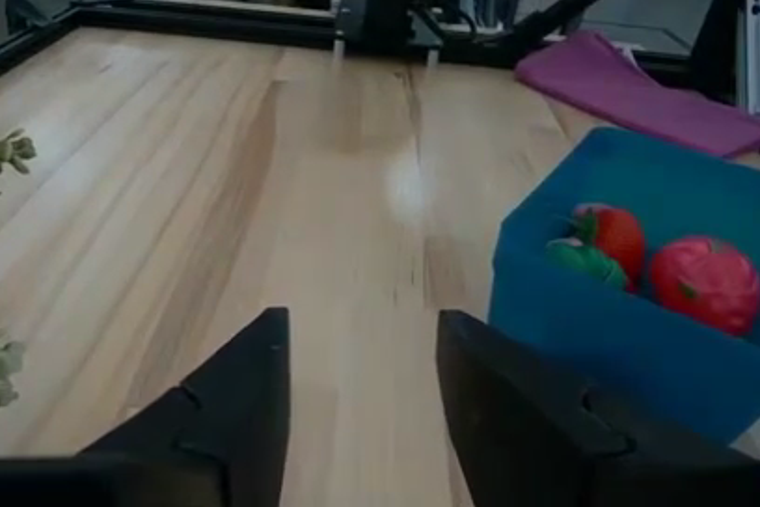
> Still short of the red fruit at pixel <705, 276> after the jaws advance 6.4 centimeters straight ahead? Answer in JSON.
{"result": true}
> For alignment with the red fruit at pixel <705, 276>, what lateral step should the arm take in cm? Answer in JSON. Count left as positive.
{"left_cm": -15.7}
